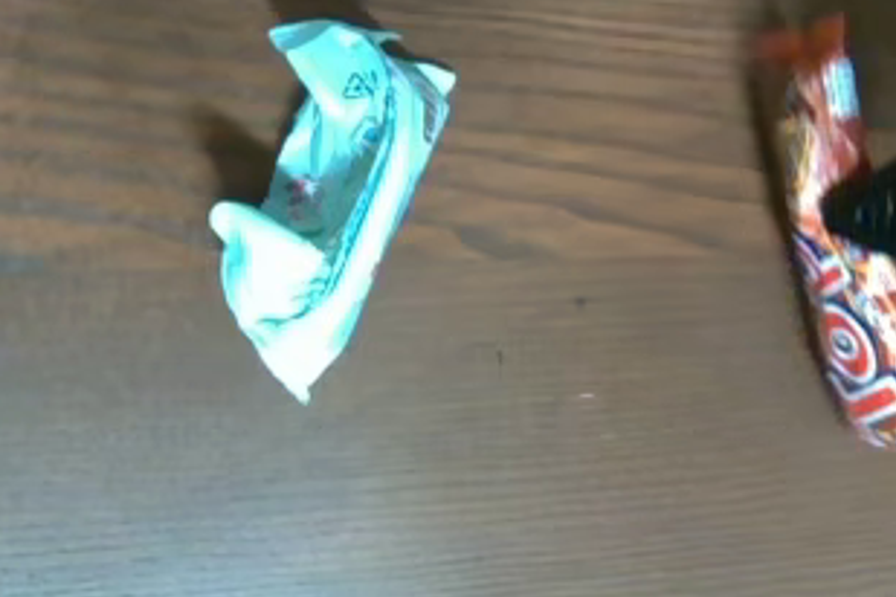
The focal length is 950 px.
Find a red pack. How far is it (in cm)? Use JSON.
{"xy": [856, 291], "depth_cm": 36.6}
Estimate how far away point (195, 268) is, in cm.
32.1
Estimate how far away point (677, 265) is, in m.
0.371
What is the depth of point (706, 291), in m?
0.375
